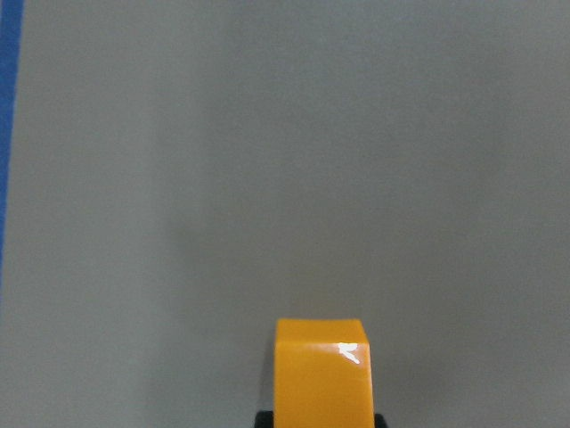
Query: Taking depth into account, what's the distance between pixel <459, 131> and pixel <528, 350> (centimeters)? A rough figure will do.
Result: approximately 10 cm
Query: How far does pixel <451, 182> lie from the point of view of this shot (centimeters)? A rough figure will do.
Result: approximately 17 cm
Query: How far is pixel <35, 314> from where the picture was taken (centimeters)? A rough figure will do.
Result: approximately 19 cm
